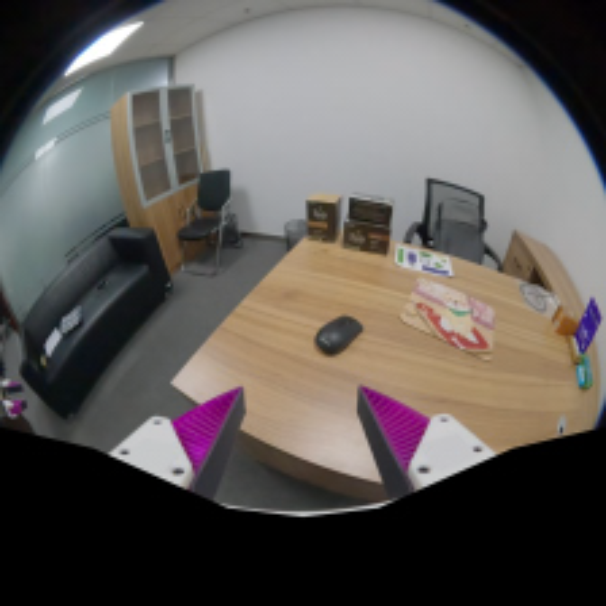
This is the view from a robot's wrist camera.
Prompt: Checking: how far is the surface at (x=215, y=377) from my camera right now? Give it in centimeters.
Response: 41.8 centimetres or so.

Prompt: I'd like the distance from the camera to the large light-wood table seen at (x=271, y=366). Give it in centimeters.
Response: The depth is 43.5 centimetres.

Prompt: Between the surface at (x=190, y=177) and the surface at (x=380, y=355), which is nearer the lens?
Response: The surface at (x=380, y=355) is nearer the lens.

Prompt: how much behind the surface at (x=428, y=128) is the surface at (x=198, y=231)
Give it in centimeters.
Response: 67.0 centimetres, approximately.

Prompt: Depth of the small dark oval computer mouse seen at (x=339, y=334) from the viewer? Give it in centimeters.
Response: Estimated at 45.0 centimetres.

